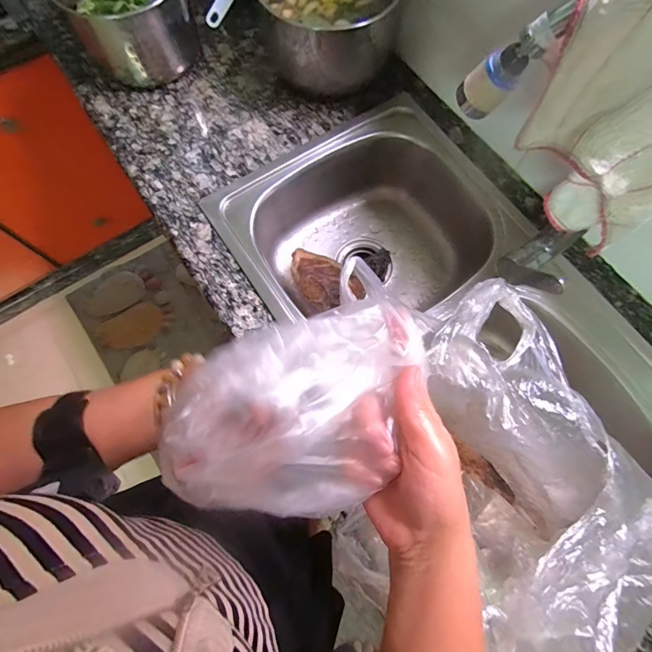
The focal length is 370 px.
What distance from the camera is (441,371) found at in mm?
335

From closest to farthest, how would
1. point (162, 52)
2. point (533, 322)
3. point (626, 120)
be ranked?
1. point (626, 120)
2. point (533, 322)
3. point (162, 52)

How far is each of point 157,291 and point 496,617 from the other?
4.659ft

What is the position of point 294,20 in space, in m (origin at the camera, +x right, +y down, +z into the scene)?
(-0.054, -0.523, 0.631)

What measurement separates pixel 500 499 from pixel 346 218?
561 mm

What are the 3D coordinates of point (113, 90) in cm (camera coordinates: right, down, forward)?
(-40.1, -44.5, 69.7)

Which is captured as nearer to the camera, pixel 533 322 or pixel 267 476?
pixel 267 476

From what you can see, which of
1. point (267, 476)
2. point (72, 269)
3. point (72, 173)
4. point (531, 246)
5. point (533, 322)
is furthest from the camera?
point (72, 269)

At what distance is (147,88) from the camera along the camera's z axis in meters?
0.689

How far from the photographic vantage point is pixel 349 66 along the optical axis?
670 mm

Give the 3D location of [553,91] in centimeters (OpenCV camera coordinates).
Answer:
(21.1, -21.8, 34.2)

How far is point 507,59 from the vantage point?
329mm

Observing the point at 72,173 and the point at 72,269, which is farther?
the point at 72,269

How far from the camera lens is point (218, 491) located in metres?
0.215

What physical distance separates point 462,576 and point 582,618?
3.22 inches

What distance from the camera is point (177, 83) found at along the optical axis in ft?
2.290

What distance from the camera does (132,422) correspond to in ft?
1.000

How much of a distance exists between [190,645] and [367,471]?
124 mm

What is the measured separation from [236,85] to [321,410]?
720 millimetres

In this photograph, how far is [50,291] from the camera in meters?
1.370

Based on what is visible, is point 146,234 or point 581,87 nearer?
point 581,87

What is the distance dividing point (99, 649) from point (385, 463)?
0.166 metres

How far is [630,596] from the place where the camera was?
1.056 feet
